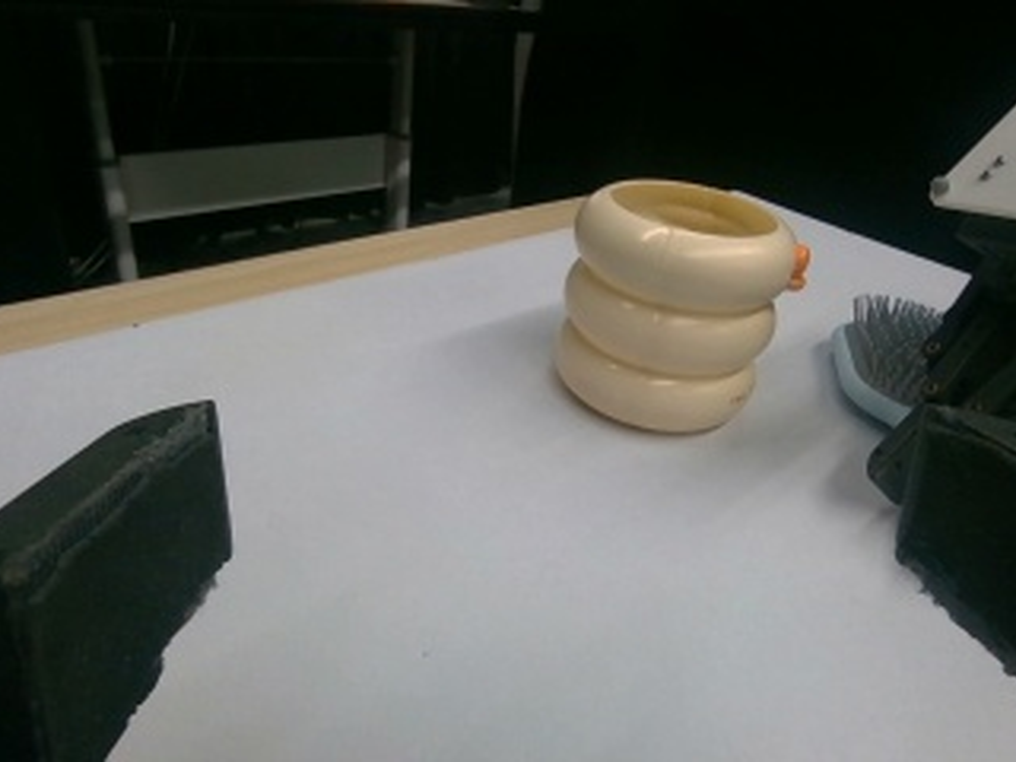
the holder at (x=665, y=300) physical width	9.8 cm
